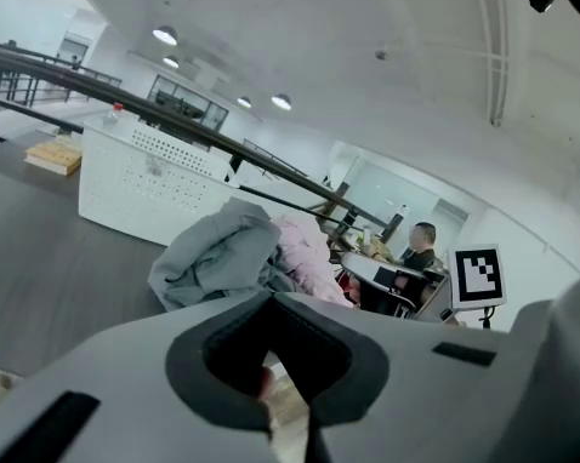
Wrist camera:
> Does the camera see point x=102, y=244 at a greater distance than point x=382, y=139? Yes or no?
no
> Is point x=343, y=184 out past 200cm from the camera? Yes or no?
yes
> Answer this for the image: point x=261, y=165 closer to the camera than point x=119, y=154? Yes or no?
no
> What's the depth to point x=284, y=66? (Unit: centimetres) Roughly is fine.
343cm
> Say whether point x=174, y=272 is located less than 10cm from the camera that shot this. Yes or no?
no
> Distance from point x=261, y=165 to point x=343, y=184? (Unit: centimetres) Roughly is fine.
317cm
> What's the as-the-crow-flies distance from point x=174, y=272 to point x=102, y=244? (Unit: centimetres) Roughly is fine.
19cm
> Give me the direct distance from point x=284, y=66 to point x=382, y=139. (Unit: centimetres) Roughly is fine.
299cm
